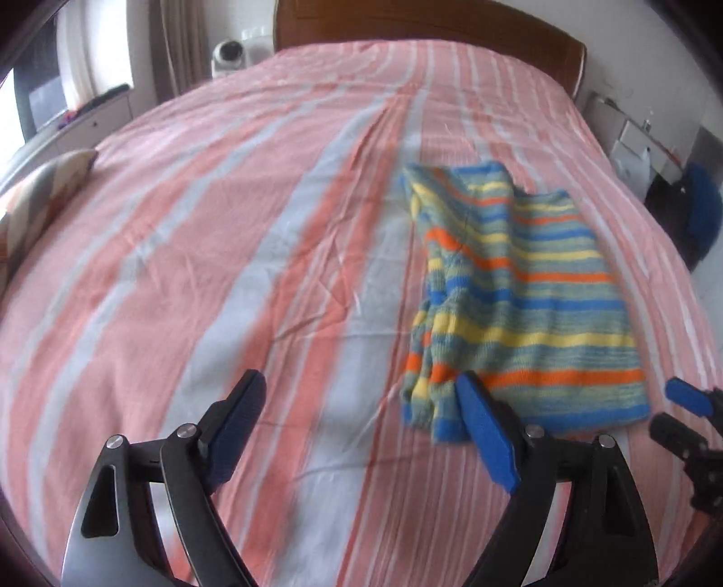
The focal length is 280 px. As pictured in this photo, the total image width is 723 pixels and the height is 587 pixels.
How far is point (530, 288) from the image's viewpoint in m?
0.165

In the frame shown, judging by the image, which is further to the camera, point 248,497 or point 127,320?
point 127,320

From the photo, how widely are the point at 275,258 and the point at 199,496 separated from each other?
6.40 inches

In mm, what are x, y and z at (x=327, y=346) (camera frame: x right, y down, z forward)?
(-17, 26, 151)

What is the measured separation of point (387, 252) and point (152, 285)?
0.581 ft

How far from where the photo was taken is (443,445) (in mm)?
123

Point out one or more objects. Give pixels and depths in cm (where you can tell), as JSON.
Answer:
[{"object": "patterned pillow", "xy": [40, 193]}, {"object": "pink striped bed", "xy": [225, 225], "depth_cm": 20.4}, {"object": "small knit garment", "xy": [519, 302], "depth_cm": 15.6}, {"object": "wooden headboard", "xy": [429, 22]}]

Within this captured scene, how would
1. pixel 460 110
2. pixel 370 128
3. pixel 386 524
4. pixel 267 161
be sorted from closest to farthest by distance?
1. pixel 386 524
2. pixel 267 161
3. pixel 370 128
4. pixel 460 110

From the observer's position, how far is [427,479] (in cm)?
11.3

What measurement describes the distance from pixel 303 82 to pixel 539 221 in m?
0.536

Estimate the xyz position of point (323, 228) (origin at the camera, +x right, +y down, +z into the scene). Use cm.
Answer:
(-2.7, -5.4, 20.7)

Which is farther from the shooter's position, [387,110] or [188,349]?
[387,110]

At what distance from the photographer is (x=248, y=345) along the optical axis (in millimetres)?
148

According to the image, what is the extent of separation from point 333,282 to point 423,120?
373mm

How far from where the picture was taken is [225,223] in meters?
0.206

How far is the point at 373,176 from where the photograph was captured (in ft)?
0.835

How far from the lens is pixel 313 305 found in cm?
16.7

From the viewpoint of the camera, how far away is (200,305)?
6.32 inches
